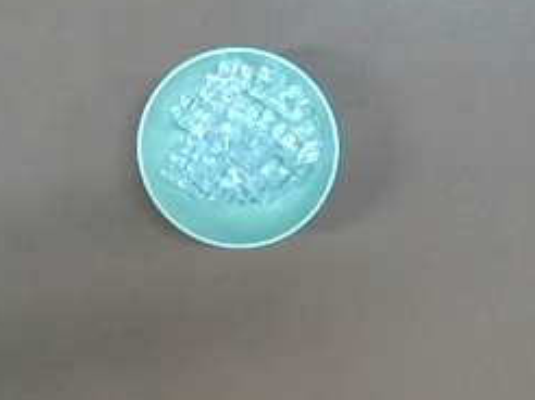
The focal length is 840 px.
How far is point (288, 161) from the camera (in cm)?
58.5
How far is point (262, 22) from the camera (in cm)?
59.8
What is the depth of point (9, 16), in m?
0.60
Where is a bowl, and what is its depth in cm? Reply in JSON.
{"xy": [155, 179], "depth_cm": 57.7}
